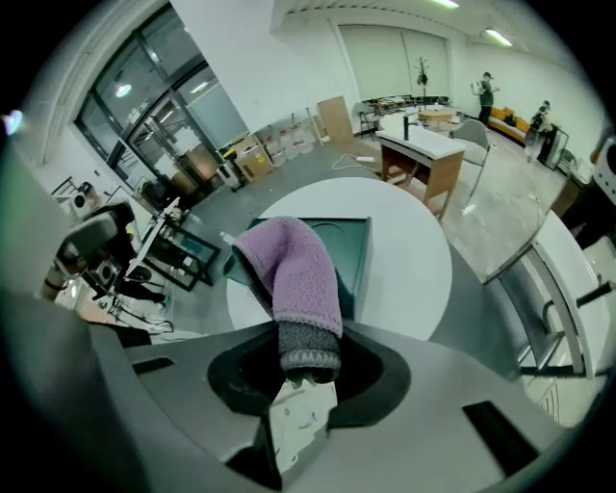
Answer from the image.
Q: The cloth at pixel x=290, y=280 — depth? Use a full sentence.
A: The cloth at pixel x=290, y=280 has a depth from the camera of 8.7 centimetres.
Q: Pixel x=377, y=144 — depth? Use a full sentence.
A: Pixel x=377, y=144 has a depth from the camera of 228.8 centimetres.
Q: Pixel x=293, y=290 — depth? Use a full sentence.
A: Pixel x=293, y=290 has a depth from the camera of 8.3 centimetres.
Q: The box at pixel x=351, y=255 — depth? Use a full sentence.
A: The box at pixel x=351, y=255 has a depth from the camera of 18.8 centimetres.
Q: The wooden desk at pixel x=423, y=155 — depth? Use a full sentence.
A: The wooden desk at pixel x=423, y=155 has a depth from the camera of 69.9 centimetres.
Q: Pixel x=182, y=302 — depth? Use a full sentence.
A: Pixel x=182, y=302 has a depth from the camera of 136.8 centimetres.
